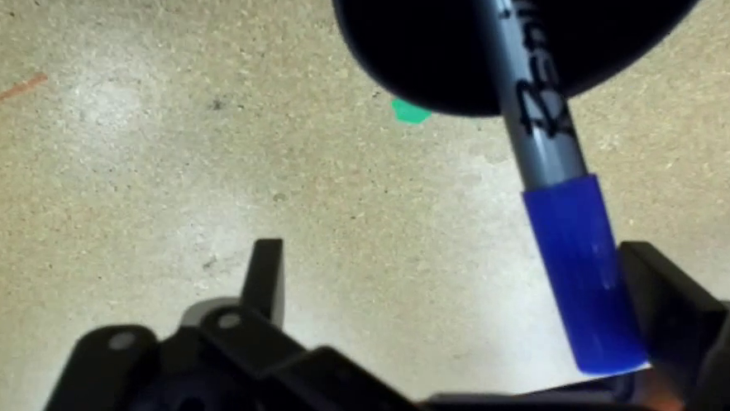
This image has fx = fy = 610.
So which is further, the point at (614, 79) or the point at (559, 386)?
The point at (559, 386)
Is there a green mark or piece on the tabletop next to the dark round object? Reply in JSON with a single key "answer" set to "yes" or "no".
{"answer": "yes"}
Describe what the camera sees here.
A black gripper is over a speckled tan surface, with a grey marker with a blue cap beside its right finger. The marker's other end overlaps a dark round object at the top of the view. There is also a small green patch by that object and an orange streak at the left edge.
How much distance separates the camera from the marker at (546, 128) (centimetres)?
13.6 cm
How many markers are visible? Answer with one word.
One
